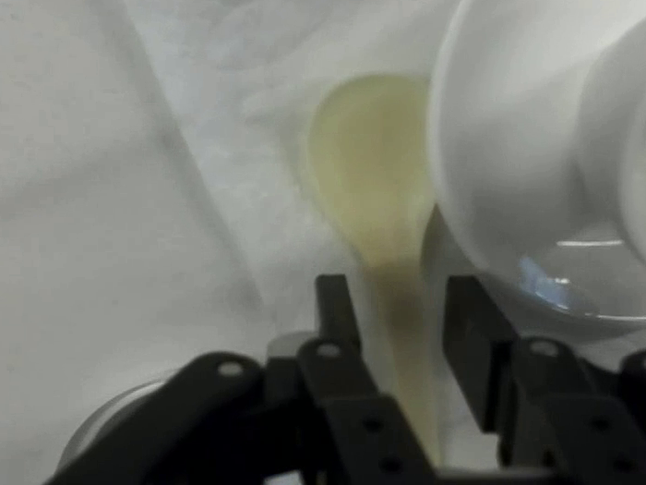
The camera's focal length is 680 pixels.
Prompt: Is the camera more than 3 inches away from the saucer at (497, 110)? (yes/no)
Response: Yes

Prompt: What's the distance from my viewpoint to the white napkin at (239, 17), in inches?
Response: About 6.5 inches from the camera.

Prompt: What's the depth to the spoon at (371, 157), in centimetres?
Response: About 18.0 centimetres.

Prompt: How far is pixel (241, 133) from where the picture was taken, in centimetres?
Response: Its depth is about 17.7 centimetres.

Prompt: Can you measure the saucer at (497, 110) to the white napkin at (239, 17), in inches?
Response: Straight line: 2.7 inches.

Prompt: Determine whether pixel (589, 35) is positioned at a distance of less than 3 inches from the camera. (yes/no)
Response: No

